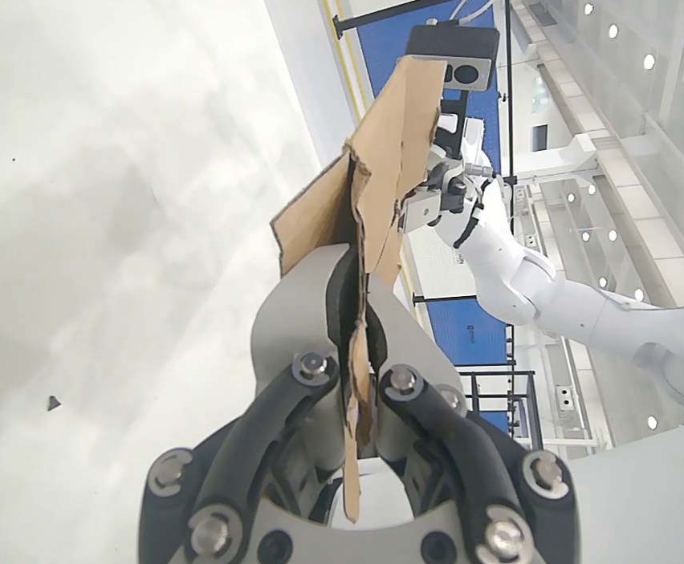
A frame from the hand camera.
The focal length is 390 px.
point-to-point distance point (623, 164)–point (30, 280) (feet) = 21.9
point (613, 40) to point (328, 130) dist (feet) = 18.0
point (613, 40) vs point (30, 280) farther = point (613, 40)
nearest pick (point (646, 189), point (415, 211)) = point (415, 211)
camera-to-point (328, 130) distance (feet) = 7.9
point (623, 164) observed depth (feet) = 16.9
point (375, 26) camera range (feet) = 8.6
